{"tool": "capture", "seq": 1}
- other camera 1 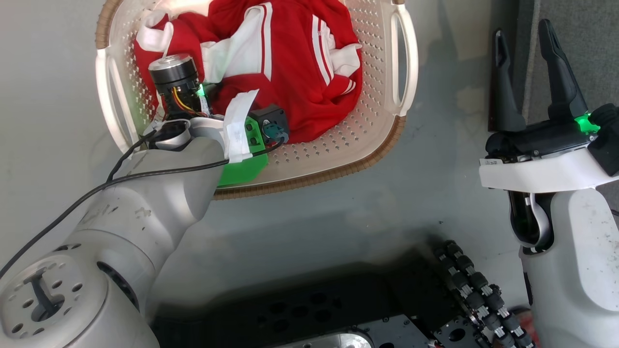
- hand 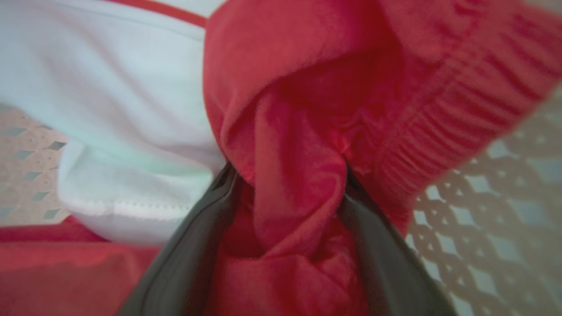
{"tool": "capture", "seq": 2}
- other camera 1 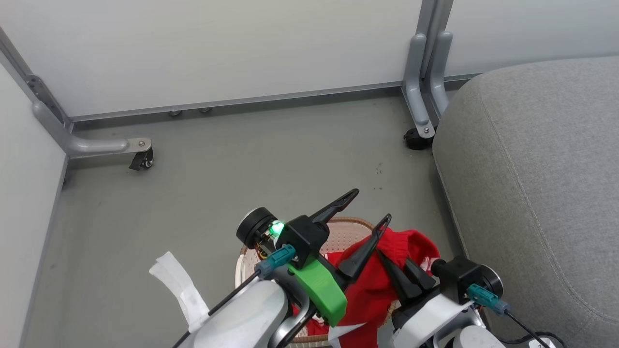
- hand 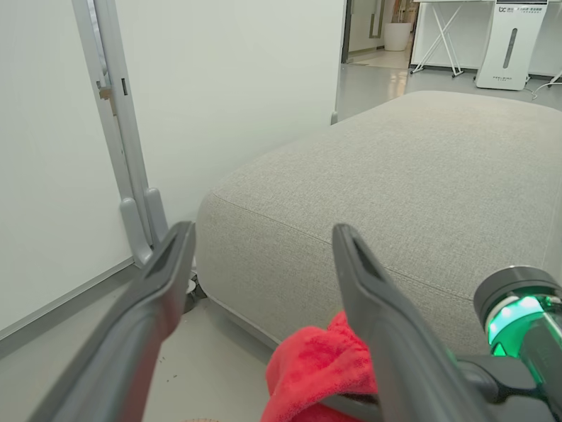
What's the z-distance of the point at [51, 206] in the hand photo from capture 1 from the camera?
108 mm

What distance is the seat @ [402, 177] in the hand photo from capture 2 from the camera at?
585 mm

